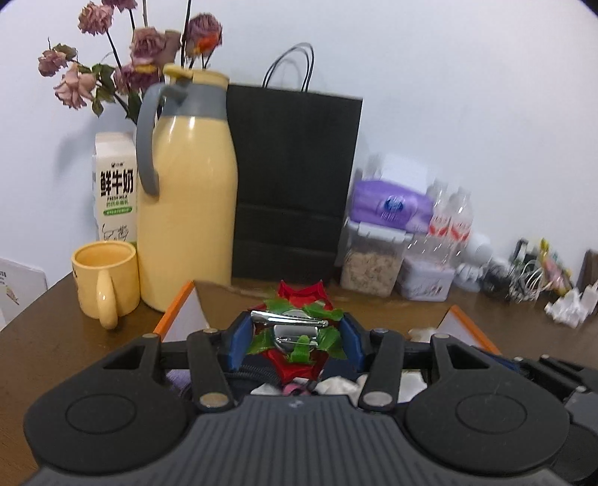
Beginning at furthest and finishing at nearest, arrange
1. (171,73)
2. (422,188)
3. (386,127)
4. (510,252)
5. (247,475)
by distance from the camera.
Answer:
(510,252) > (386,127) > (422,188) > (171,73) > (247,475)

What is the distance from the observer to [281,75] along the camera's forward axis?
47.0 centimetres

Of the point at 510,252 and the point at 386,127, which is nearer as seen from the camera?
the point at 386,127

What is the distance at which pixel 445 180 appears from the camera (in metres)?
0.54

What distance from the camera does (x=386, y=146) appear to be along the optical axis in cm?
52.3

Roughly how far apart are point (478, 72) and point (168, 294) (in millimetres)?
776

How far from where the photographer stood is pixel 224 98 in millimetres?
316

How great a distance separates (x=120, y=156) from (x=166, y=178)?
0.541ft

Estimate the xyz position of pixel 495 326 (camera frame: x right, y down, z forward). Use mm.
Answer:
(371, 144, 413)

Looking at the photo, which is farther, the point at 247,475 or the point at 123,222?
the point at 123,222

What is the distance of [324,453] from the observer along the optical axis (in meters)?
0.04

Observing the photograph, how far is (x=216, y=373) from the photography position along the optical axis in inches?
2.82

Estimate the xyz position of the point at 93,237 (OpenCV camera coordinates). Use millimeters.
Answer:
(-504, -31, 560)

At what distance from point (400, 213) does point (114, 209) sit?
0.46 metres

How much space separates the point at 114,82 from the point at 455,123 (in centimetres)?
68.7

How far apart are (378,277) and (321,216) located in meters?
0.14

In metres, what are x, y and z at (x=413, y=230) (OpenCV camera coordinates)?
(0.192, -0.031, 0.431)

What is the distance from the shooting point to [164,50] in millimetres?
282

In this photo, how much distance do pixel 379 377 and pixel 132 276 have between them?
34.0 centimetres

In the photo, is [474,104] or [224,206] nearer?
[224,206]

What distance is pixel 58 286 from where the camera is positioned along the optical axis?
32.4 cm

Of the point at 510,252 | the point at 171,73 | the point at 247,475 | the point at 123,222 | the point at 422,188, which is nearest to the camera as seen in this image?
the point at 247,475

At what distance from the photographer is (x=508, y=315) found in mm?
461
